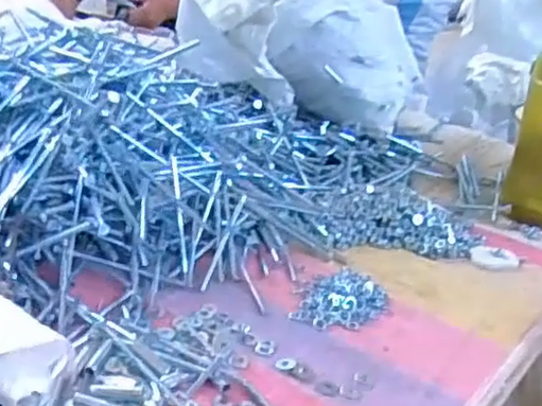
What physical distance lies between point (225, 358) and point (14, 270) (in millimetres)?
241

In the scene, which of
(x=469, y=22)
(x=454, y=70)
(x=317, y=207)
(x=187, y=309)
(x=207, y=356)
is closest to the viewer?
(x=207, y=356)

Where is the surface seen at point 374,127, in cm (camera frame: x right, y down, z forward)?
(16.4, -11.9, 109.7)

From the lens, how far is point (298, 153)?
1003 mm

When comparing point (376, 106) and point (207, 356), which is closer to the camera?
point (207, 356)

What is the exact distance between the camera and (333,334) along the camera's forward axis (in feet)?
2.305

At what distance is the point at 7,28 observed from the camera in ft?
2.998

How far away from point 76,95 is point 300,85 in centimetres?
41.8

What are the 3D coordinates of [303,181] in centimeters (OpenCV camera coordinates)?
(4.6, -3.0, 97.6)

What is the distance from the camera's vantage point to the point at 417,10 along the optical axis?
164.8cm

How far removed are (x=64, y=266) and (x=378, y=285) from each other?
0.341 meters

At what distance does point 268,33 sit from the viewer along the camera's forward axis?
1089 millimetres

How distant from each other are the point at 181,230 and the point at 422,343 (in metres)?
0.292

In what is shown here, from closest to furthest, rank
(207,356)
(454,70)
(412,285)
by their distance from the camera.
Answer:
1. (207,356)
2. (412,285)
3. (454,70)

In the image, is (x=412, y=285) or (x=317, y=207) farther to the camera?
(x=317, y=207)

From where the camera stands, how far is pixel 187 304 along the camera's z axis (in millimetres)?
726

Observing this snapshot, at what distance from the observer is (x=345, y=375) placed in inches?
25.55

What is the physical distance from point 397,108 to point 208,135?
13.41 inches

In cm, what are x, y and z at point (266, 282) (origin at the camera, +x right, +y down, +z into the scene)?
(-0.5, 8.9, 77.4)

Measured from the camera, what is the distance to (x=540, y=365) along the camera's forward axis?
108.7 centimetres

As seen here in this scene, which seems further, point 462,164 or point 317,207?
point 462,164

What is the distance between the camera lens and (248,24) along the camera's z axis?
1.105 meters

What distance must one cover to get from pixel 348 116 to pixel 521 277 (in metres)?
0.394
